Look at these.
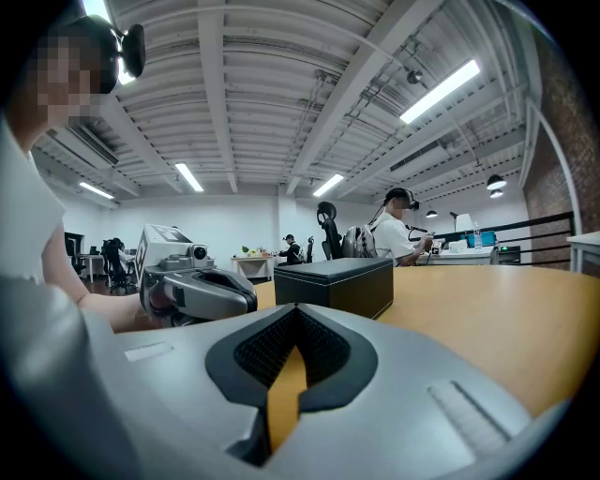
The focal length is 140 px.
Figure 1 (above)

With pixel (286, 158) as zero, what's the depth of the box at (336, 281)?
-2.56 metres.
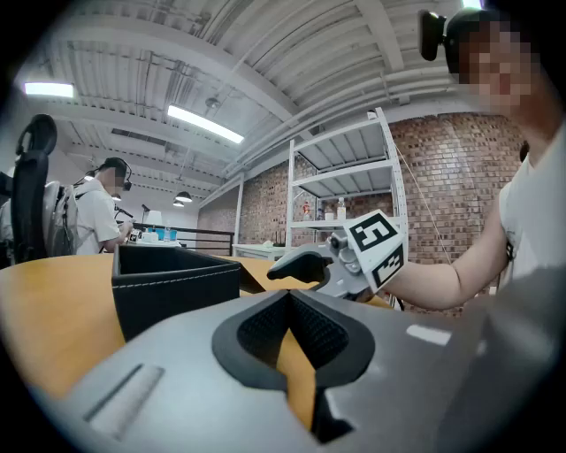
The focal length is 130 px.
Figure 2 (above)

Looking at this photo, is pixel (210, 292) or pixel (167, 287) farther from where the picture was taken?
Pixel (210, 292).
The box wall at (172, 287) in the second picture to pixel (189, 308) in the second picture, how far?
0.03 metres.
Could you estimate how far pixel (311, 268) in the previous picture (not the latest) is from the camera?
0.25 metres.
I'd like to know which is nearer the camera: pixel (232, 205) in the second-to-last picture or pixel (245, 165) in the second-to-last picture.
Pixel (245, 165) in the second-to-last picture.
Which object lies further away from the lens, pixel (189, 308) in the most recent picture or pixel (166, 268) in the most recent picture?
Pixel (166, 268) in the most recent picture.
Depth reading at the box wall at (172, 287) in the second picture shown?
0.11 metres.
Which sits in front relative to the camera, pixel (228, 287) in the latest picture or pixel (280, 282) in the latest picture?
Pixel (228, 287) in the latest picture.
